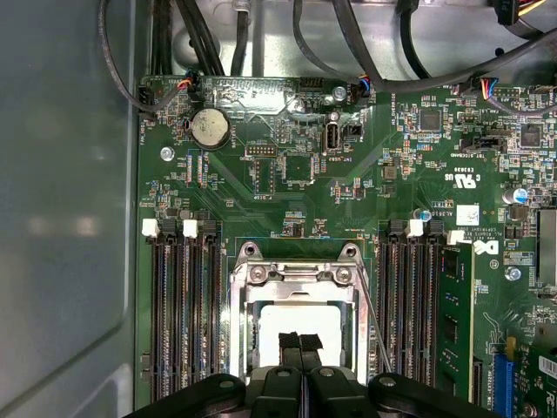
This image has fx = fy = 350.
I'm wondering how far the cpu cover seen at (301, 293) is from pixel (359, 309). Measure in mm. 35 mm
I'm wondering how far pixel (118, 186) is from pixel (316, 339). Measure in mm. 122 mm
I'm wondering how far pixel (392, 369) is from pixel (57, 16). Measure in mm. 222 mm
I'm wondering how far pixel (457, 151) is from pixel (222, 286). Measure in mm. 152 mm
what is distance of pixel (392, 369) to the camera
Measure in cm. 18.9 cm
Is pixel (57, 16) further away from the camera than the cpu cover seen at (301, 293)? no
